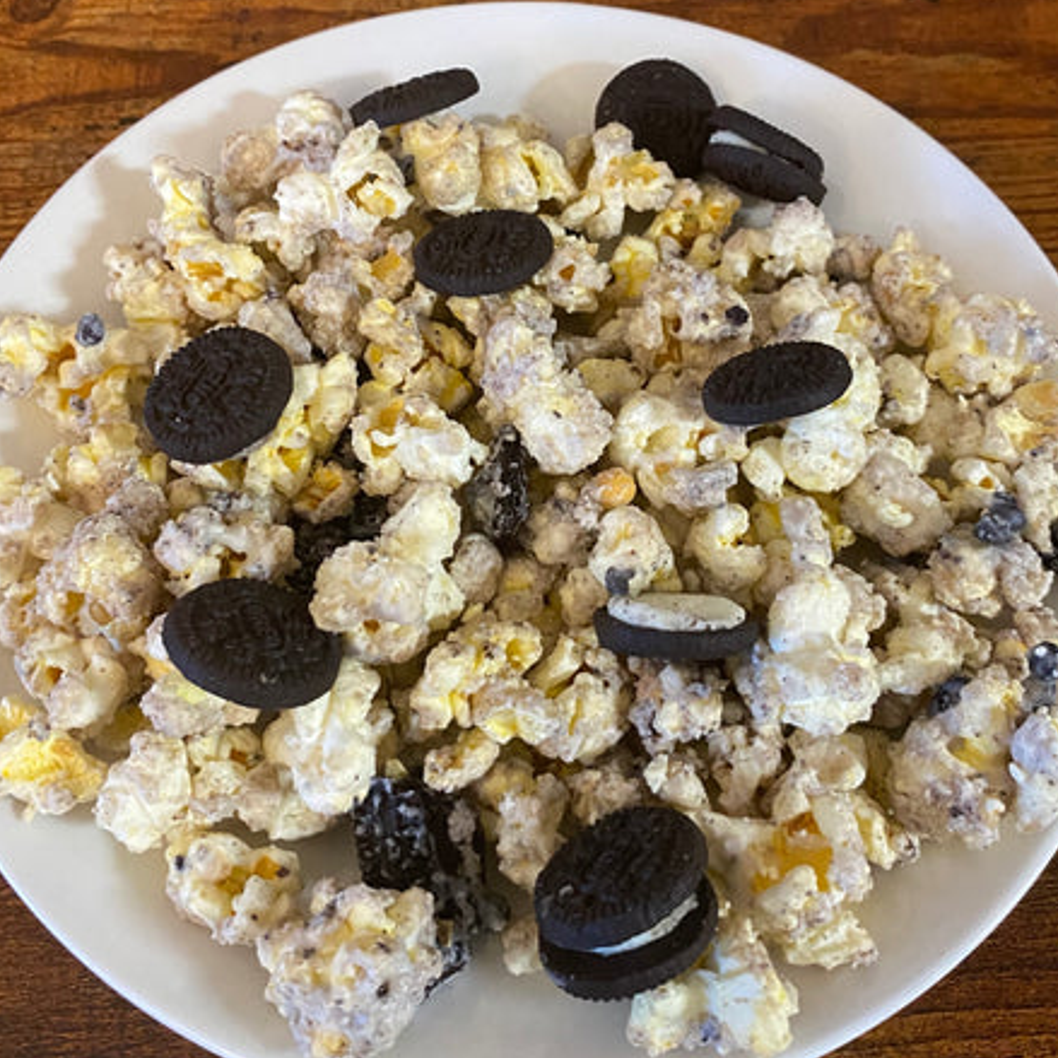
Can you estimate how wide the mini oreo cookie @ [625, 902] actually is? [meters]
0.026 meters wide.
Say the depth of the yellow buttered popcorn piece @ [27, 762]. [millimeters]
Approximately 359 millimeters.
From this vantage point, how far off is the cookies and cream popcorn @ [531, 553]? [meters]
0.385 meters.
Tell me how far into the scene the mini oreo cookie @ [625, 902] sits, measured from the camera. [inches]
13.1 inches, roughly.
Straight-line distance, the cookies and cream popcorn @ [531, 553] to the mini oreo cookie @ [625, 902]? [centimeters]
About 7.2 centimeters apart.
